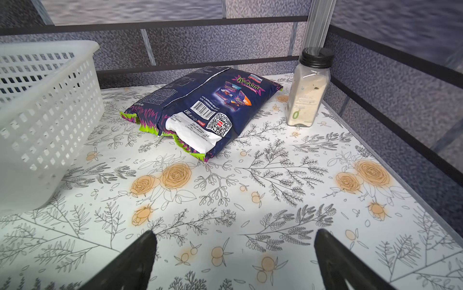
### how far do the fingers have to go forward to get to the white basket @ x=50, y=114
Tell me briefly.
The approach-axis offset between the TCP and the white basket @ x=50, y=114 is 11.3 cm.

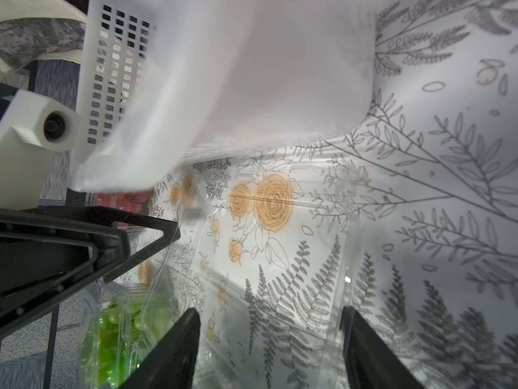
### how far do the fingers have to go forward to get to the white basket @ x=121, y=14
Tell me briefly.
The approach-axis offset between the TCP and the white basket @ x=121, y=14 is 28.3 cm.

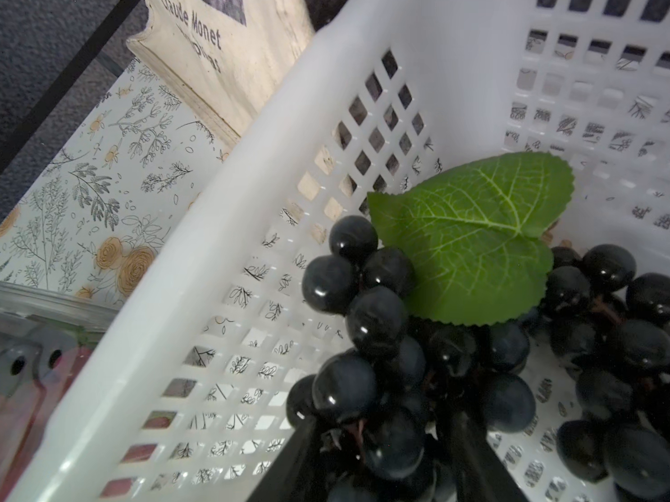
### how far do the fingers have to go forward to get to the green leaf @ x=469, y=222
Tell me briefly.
The approach-axis offset between the TCP and the green leaf @ x=469, y=222 is 3.9 cm.

